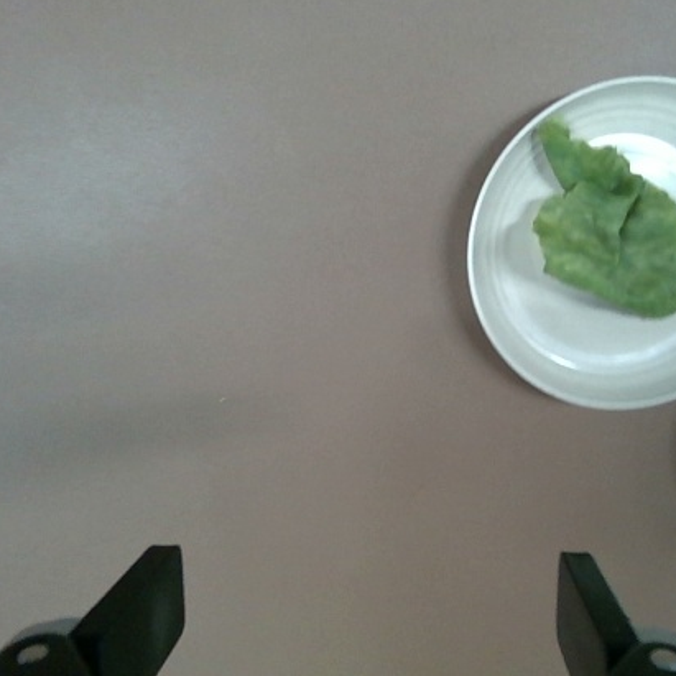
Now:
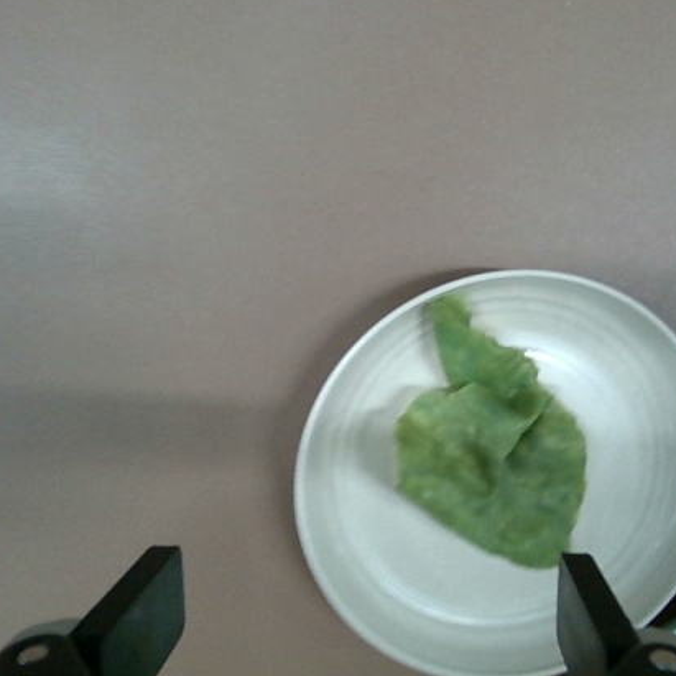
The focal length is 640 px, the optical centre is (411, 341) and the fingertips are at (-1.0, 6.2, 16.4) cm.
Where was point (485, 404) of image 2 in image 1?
[594, 195]
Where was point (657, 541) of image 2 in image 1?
out of view
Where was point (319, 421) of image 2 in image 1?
[475, 240]
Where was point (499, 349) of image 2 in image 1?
[596, 150]
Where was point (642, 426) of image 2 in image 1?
out of view
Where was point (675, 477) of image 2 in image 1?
out of view
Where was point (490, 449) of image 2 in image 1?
[607, 227]
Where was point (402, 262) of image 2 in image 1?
[506, 105]
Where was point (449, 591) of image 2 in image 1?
[597, 347]
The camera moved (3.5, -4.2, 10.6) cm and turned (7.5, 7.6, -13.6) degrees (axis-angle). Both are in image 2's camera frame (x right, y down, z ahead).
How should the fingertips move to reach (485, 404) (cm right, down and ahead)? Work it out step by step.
In image 1: (594, 195)
Lens distortion: small
Without the rotation = (594, 195) rotated by (-7.5, -7.6, 13.6) degrees = (521, 318)
Parallax in y = 318 − 404 = -86 px
Pixels from centre = 318 − 341 = -23 px
Depth = (focal length × move down − pixels from centre × move ahead) / parallax = (640 × (-4.2) − (-23) × 10.6) / (-86) = (-2688 − (-243.8)) / (-86) = -2444.2 / (-86) = 28.4 cm
Right of the camera = (x − centre x) × depth / focal length = (485 − 411) × 28.4 / 640 = 3.3 cm
Down from the camera = (y − centre y) × depth / focal length = (404 − 341) × 28.4 / 640 = 2.8 cm
Offset = (right, down, depth) − fingertips = (3.3, 2.8, 28.4) − (-1.0, 6.2, 16.4) = (4.3, -3.4, 12.0) cm
Between the fingers? no
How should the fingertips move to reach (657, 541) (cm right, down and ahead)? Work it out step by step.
In image 1: out of view, so can't triangulate
Depth by eye ≈ 31.0 cm
Right of the camera = (x − centre x) × depth / focal length = (657 − 411) × 31.0 / 640 = 11.9 cm
Down from the camera = (y − centre y) × depth / focal length = (541 − 341) × 31.0 / 640 = 9.7 cm
Offset = (right, down, depth) − fingertips = (11.9, 9.7, 31.0) − (-1.0, 6.2, 16.4) = (12.9, 3.5, 14.6) cm
Between the fingers? no
